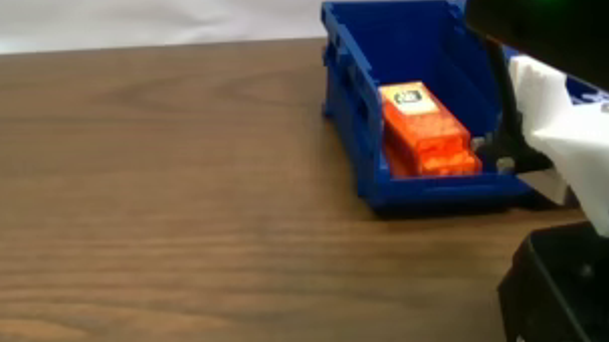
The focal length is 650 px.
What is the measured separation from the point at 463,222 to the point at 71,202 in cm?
24.1

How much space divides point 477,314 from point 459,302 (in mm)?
11

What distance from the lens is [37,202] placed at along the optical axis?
397mm

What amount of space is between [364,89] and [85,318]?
202mm

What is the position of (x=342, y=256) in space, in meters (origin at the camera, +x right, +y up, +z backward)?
(0.020, -0.047, -0.373)

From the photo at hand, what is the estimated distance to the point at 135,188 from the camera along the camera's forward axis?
416 millimetres

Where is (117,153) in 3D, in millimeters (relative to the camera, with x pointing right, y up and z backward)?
(-133, 12, -449)

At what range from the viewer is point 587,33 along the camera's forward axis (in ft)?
0.509

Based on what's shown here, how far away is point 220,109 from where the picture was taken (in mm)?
510

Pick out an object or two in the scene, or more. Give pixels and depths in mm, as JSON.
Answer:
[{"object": "tray", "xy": [360, 99], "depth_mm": 405}, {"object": "orange candy", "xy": [427, 129], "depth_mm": 410}]

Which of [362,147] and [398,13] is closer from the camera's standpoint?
[362,147]

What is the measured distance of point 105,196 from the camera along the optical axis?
40.8 centimetres

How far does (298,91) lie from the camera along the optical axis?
1.769 feet

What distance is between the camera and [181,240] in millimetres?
376

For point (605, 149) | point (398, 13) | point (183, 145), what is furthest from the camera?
point (398, 13)

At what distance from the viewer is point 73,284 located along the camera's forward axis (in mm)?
342

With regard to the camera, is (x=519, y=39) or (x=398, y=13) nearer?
(x=519, y=39)

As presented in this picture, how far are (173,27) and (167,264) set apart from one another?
1.012 ft
